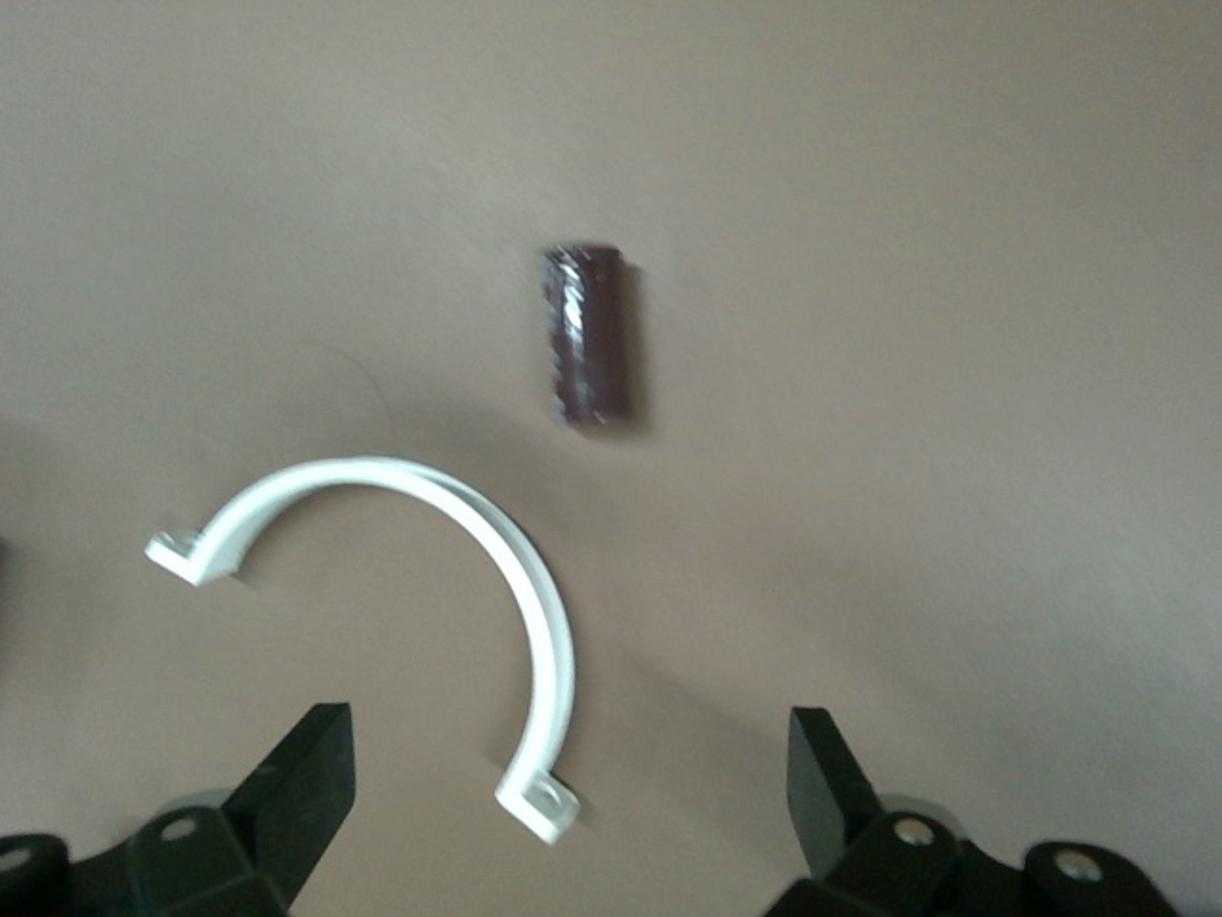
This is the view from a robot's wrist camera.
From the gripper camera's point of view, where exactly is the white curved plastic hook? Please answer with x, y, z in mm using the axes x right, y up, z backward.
(-163, -35, -292)
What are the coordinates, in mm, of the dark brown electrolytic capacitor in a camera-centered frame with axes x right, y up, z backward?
(-12, 60, -255)
